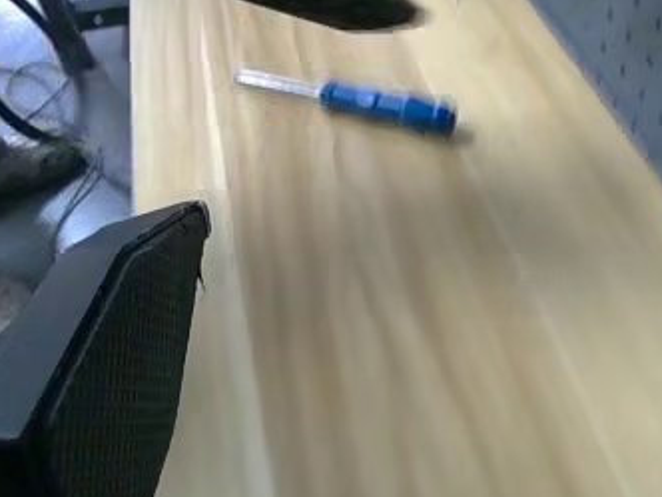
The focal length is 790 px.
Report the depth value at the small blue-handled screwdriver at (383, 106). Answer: Looks like 45.3 centimetres.
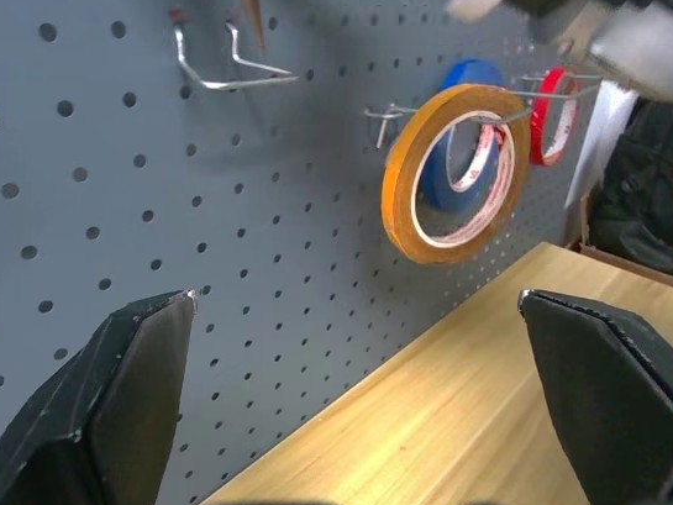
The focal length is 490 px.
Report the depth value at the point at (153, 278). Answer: Looks like 21.7 centimetres.
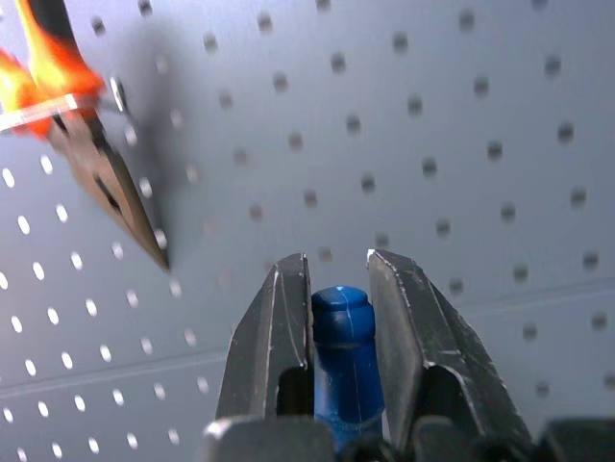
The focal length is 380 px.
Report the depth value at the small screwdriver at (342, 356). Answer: Looks like 9.2 centimetres.
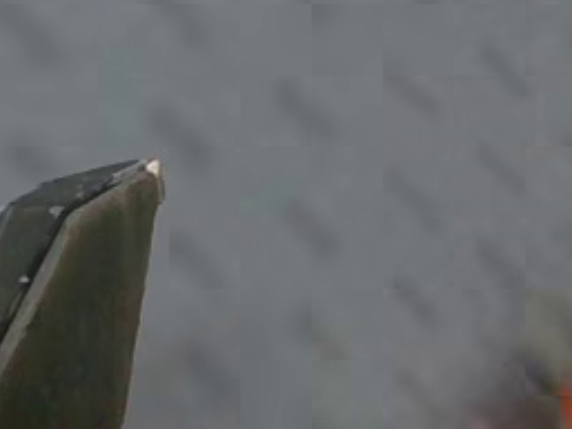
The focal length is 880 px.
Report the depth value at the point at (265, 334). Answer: Looks like 18.5 centimetres.
